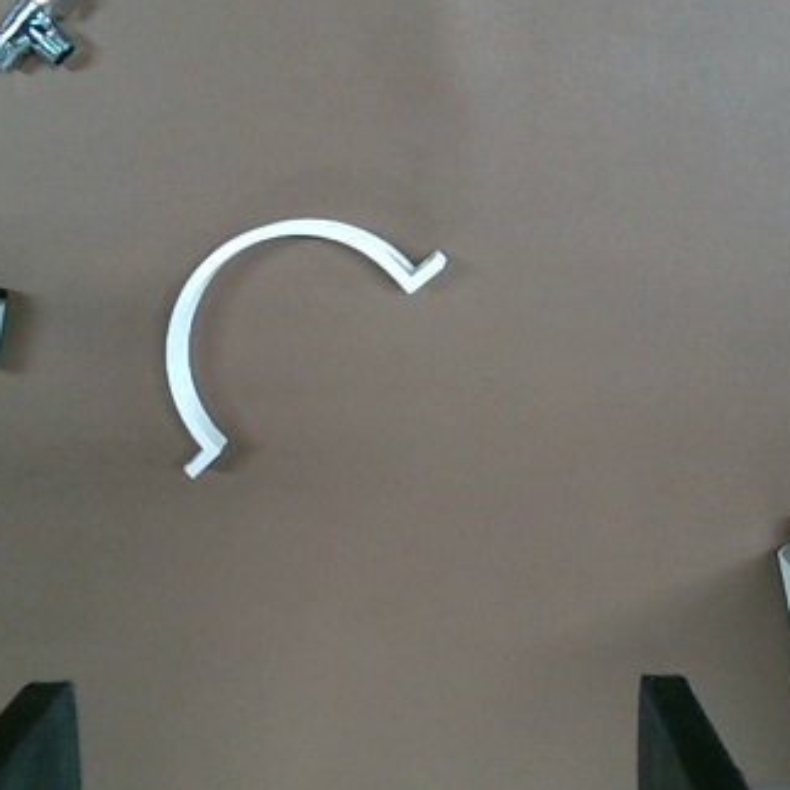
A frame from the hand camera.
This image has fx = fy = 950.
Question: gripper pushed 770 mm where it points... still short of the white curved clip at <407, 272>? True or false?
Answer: False

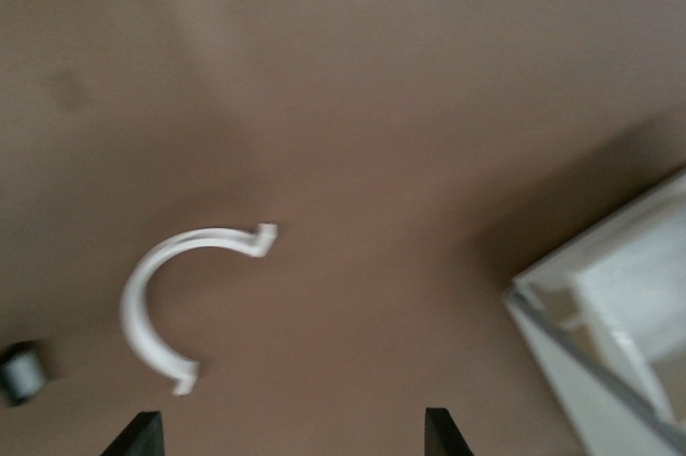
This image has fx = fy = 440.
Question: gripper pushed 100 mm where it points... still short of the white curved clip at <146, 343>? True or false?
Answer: True

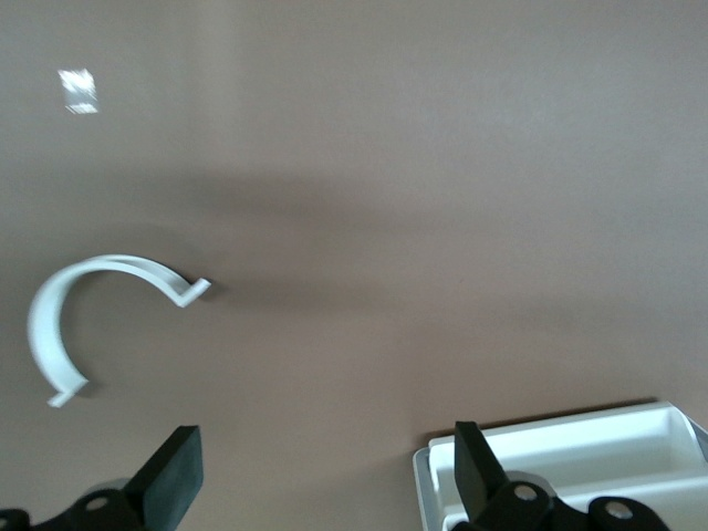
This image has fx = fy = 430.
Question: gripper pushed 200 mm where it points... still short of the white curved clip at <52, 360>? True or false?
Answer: True

